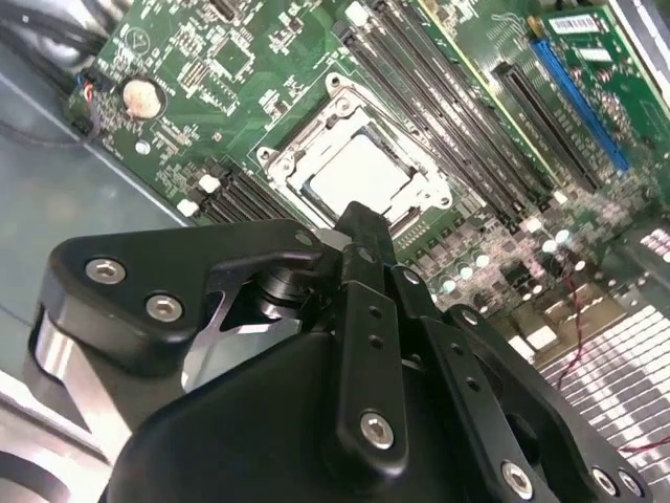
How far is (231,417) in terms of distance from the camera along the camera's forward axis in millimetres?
64

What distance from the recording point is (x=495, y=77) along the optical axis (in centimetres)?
22.1

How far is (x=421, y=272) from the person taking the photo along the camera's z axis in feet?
0.883

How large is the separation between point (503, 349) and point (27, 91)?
264mm

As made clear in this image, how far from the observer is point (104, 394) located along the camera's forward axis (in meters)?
0.066

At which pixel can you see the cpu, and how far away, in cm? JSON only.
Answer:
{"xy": [361, 172], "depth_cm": 23.7}

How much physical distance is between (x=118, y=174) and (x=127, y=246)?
0.184 metres

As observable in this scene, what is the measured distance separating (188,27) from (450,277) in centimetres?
21.2

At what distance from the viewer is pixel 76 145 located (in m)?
0.222

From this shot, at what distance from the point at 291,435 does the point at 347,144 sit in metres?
0.187

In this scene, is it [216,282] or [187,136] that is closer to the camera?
[216,282]

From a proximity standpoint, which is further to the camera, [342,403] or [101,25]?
[101,25]

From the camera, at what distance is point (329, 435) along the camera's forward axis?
0.211 ft

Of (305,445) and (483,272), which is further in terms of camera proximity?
(483,272)

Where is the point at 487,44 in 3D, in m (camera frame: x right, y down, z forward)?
(0.080, -0.106, 0.214)

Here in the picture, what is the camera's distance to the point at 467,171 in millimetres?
242

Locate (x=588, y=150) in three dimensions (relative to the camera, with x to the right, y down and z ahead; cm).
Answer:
(14.8, -5.7, 23.9)

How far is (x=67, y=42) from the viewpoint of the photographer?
223mm
